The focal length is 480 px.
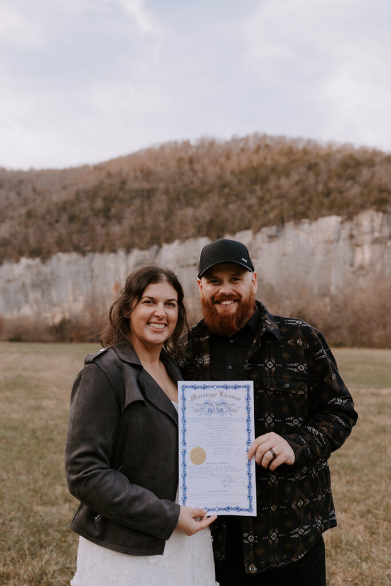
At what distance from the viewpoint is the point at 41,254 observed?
71125mm

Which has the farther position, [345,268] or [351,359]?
[345,268]

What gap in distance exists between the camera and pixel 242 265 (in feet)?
9.36

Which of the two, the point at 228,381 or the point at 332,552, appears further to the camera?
the point at 332,552

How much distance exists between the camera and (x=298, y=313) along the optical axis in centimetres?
5094

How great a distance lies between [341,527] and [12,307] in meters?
70.5

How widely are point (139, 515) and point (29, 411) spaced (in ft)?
46.7

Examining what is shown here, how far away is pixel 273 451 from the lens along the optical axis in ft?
7.95

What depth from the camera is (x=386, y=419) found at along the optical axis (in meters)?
13.7

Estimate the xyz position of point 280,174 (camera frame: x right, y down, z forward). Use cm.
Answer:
(1402, -1952, 7812)

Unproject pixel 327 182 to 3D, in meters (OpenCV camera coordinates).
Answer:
(18.85, -15.86, 68.06)

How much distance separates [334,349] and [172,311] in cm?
3994

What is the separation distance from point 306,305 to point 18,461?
45232mm

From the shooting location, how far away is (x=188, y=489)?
234cm

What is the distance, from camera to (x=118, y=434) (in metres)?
2.30

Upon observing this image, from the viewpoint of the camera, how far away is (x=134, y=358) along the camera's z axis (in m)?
2.46

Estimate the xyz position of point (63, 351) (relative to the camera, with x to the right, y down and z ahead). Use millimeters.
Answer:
(-10965, 4839, 39594)

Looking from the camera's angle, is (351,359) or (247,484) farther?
(351,359)

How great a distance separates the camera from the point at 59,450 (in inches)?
408

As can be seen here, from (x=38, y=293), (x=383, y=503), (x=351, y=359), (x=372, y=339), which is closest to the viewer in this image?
(x=383, y=503)

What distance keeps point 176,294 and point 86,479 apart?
1.06 meters

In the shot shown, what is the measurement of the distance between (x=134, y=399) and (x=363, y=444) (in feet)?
33.0

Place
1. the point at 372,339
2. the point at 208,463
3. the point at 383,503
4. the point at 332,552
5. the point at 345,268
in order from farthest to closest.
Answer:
the point at 345,268
the point at 372,339
the point at 383,503
the point at 332,552
the point at 208,463
